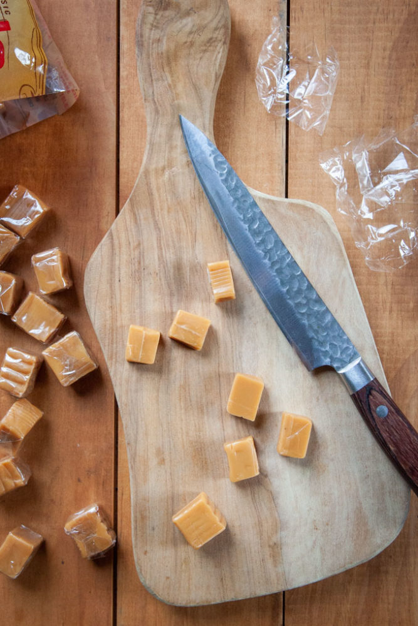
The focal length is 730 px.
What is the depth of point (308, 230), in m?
0.352
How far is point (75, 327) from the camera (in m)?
0.369
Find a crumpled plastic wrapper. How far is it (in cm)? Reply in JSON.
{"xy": [296, 81], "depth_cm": 37.1}
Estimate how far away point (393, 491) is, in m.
0.346
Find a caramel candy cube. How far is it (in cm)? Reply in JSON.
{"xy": [199, 521], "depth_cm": 34.1}
